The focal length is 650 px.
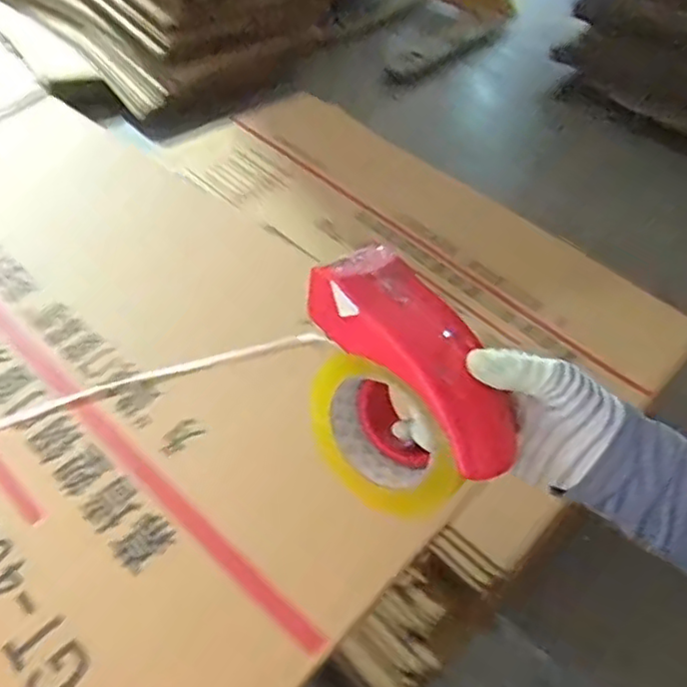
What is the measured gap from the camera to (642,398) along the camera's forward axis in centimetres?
164.6

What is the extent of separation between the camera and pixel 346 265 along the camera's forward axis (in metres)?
0.419

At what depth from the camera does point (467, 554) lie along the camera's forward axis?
1226 mm

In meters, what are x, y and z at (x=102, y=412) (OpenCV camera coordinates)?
(-0.252, 0.072, 0.669)

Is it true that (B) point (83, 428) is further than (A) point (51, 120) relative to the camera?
No

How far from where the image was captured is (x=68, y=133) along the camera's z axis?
1.052 m

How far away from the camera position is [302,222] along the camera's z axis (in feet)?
5.827

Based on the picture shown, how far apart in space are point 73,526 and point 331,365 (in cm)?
31.6

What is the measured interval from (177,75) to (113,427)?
2.326 m

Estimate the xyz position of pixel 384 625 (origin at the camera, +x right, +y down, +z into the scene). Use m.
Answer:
(0.075, 0.530, 1.269)

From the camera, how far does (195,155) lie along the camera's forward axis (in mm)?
1898

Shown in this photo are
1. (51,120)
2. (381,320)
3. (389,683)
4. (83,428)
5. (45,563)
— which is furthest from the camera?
(389,683)

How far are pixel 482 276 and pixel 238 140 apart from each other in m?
0.860

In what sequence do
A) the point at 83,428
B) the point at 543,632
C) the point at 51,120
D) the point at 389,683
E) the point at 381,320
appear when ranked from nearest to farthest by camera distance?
the point at 381,320, the point at 83,428, the point at 51,120, the point at 389,683, the point at 543,632

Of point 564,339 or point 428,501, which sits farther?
point 564,339

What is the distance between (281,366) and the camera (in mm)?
679

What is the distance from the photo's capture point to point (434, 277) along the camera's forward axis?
170.9 centimetres

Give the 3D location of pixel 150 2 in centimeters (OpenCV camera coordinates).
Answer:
(-78.2, -138.0, 253.7)

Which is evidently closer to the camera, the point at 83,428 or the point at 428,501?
the point at 428,501

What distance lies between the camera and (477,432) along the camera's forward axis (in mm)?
399

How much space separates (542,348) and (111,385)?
118.9 centimetres

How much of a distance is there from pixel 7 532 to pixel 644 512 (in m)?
0.529

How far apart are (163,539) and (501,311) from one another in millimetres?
1231
